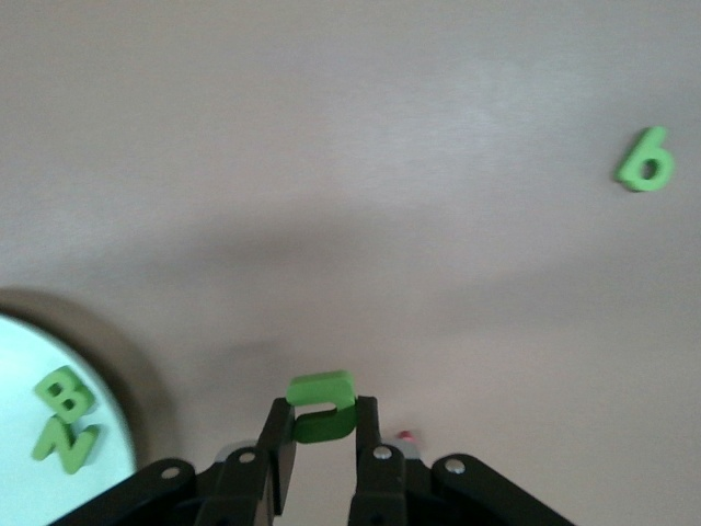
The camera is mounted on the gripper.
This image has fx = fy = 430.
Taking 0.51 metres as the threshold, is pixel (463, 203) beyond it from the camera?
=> no
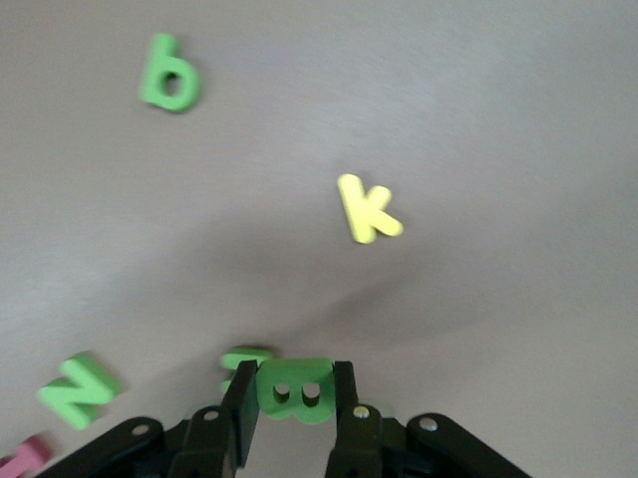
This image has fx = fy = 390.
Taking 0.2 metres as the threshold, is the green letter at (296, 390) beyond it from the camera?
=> no
